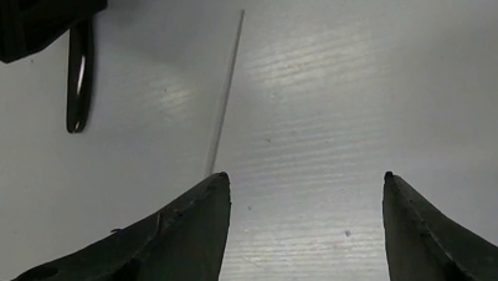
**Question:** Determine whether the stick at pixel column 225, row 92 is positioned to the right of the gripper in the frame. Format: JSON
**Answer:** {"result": false}

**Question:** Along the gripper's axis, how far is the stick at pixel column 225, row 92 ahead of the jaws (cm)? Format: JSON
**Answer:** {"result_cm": 11.7}

